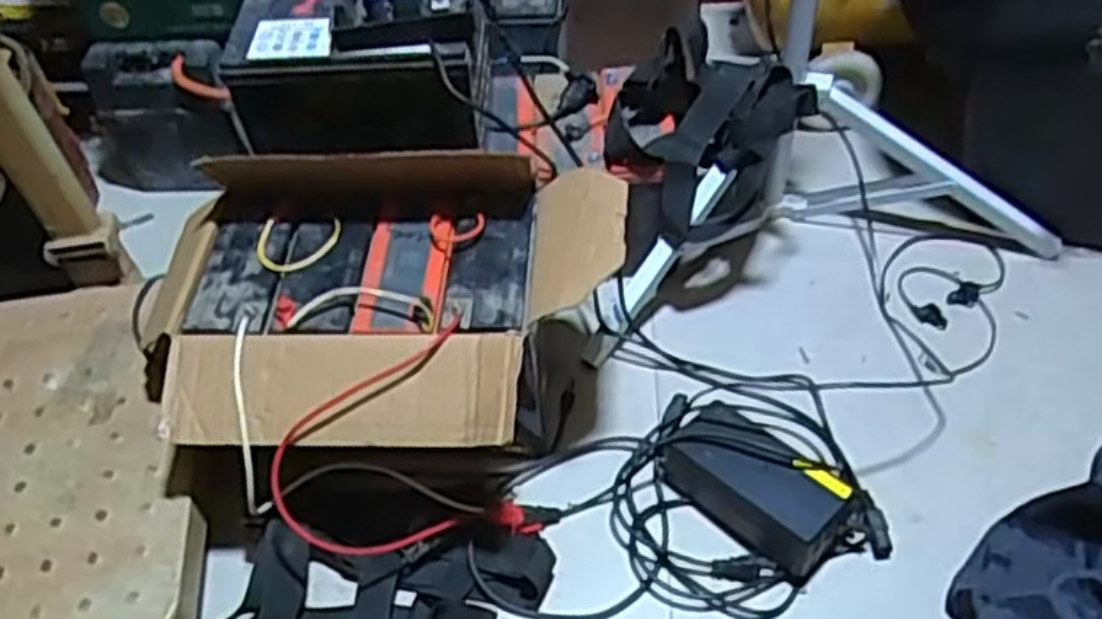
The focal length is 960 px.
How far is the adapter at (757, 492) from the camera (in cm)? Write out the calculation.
Opposite edges: (675, 434), (836, 541)
Physical size ≈ 18.2 cm
Apparent size = √((836 − 675)² + (541 − 434)²) = 193 px
Depth = focal length × physical size ÷ apparent size = 960 × 18.2 ÷ 193 = 90.5 cm
